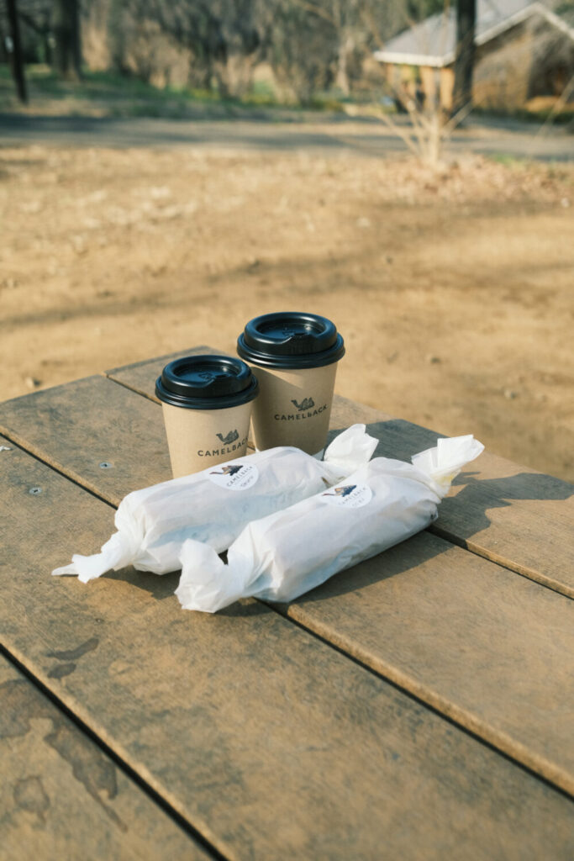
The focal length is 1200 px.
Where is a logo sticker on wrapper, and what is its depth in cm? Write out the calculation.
Pixel: (234, 476)
Edges: (208, 475), (258, 476)
Apparent size = sqrt((258 - 208)**2 + (476 - 475)**2) = 50 px
Real size ~ 4.1 cm
Depth = focal length * real size / apparent size = 1200 * 4.1 / 50 = 98.4 cm
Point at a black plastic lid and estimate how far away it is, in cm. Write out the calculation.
Pixel: (291, 341)
Edges: (238, 340), (343, 342)
Apparent size = sqrt((343 - 238)**2 + (342 - 340)**2) = 105 px
Real size ~ 9.0 cm
Depth = focal length * real size / apparent size = 1200 * 9.0 / 105 = 102.9 cm
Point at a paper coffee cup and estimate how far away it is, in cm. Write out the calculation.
Pixel: (292, 377)
Edges: (291, 312), (294, 444)
Apparent size = sqrt((294 - 291)**2 + (444 - 312)**2) = 132 px
Real size ~ 11.5 cm
Depth = focal length * real size / apparent size = 1200 * 11.5 / 132 = 104.5 cm
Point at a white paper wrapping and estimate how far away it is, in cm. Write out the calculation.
Pixel: (218, 504)
Edges: (52, 572), (375, 440)
Apparent size = sqrt((375 - 52)**2 + (572 - 440)**2) = 349 px
Real size ~ 27.3 cm
Depth = focal length * real size / apparent size = 1200 * 27.3 / 349 = 93.9 cm
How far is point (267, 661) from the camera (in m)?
0.85
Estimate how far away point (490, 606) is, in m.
0.91
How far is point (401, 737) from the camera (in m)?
0.80
